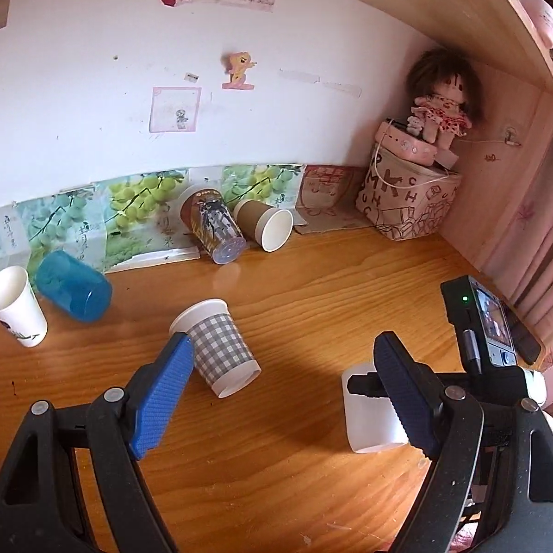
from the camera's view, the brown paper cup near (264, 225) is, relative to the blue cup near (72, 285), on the right.
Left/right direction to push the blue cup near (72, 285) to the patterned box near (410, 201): right.
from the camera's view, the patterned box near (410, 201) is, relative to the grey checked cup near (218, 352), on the right.
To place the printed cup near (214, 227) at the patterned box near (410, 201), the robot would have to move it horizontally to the right in the image.
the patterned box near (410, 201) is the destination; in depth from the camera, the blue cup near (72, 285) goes farther
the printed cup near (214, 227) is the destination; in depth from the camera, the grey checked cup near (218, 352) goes farther
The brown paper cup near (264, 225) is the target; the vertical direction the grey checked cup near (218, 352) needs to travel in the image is up.
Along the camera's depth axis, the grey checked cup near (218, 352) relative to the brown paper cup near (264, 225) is closer.
